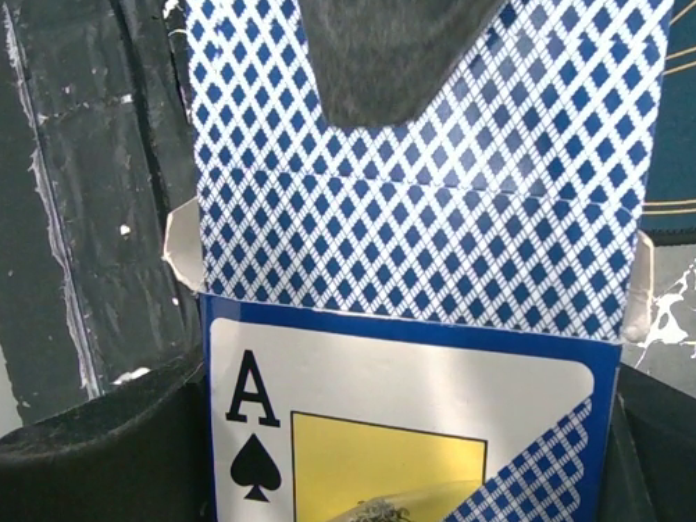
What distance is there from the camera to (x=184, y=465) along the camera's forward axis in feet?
0.30

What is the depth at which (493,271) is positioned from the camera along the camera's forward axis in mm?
79

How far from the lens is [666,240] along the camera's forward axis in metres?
0.31

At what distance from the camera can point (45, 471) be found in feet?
0.19

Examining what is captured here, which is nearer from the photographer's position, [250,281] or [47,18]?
[250,281]

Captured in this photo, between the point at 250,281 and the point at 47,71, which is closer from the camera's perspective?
the point at 250,281

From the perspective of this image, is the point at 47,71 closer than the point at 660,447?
No

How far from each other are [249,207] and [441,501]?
0.170 ft

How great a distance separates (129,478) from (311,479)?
3.0 cm

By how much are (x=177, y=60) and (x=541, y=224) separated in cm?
32.8

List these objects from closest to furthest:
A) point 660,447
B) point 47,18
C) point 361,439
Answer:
point 660,447, point 361,439, point 47,18

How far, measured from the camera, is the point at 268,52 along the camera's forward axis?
0.08 meters

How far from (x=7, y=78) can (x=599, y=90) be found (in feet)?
1.29

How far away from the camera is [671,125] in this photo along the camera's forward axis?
302 mm

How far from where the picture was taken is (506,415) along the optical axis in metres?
0.08

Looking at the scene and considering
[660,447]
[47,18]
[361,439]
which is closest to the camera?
[660,447]

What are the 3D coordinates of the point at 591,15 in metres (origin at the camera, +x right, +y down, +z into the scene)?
(0.029, -0.029, 0.068)

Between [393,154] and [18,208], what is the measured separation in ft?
1.20

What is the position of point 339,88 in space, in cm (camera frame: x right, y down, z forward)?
(-0.1, -2.3, 7.9)

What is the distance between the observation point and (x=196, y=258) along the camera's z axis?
9.7 centimetres

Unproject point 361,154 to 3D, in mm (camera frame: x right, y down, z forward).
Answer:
(2, -14, 81)

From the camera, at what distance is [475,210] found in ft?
0.26
